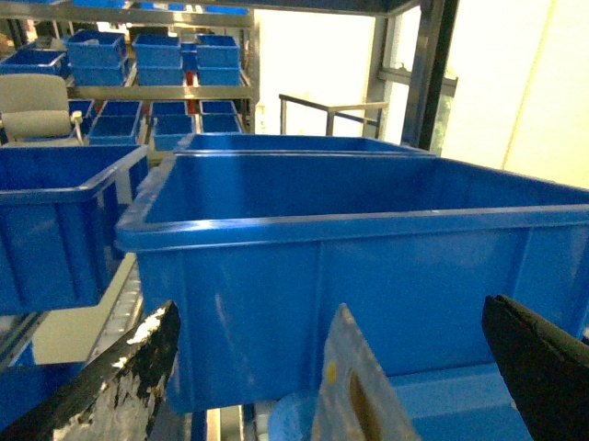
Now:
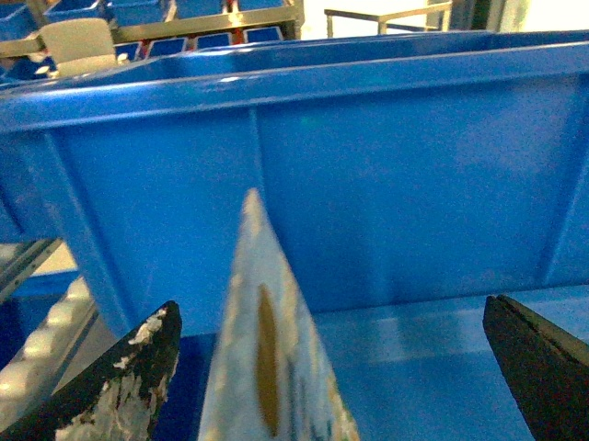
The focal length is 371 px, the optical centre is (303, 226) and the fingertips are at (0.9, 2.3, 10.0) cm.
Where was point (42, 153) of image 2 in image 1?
[169, 265]
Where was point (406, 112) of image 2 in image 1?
[408, 246]
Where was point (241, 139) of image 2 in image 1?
[309, 260]
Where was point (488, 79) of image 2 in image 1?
[456, 230]
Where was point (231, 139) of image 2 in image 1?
[302, 259]
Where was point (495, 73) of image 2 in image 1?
[459, 226]
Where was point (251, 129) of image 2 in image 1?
[319, 254]
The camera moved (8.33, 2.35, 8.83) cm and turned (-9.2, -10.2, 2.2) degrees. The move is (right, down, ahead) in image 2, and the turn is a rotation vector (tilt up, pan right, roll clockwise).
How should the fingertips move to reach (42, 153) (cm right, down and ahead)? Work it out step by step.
Match in image 1: (169, 265)
Lens distortion: small
Without the rotation = (169, 265) rotated by (9.2, 10.2, -2.2) degrees = (241, 208)
Parallax in x = 241 - 42 = 199 px
Pixels from centre = 241 - 303 = -62 px
Depth = (focal length · move right - pixels from centre · move ahead) / parallax = (371 · 8.33 - (-62) · 8.83) / 199 = (3090.43 - (-547.46)) / 199 = 3637.89 / 199 = 18.3 cm
Right of the camera ≈ -13.0 cm
Down from the camera ≈ -3.7 cm
From the fingertips = (right, down, depth) - fingertips = (-13.0, -3.7, 18.3) - (0.9, 2.3, 10.0) = (-13.9, -6.0, 8.3) cm
Between the fingers? no
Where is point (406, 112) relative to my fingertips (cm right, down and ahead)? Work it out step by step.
Match in image 1: (408, 246)
Lens distortion: small
Without the rotation = (408, 246) rotated by (9.2, 10.2, -2.2) degrees = (484, 180)
Parallax in x = 484 - 406 = 78 px
Pixels from centre = 484 - 303 = 181 px
Depth = (focal length · move right - pixels from centre · move ahead) / parallax = (371 · 8.33 - 181 · 8.83) / 78 = (3090.43 - 1598.23) / 78 = 1492.2 / 78 = 19.1 cm
Right of the camera = (x - centre x) · depth / focal length = (406 - 303) · 19.1 / 371 = 5.3 cm
Down from the camera = (y - centre y) · depth / focal length = (112 - 226) · 19.1 / 371 = -5.9 cm
From the fingertips = (right, down, depth) - fingertips = (5.3, -5.9, 19.1) - (0.9, 2.3, 10.0) = (4.4, -8.2, 9.1) cm
Between the fingers? no
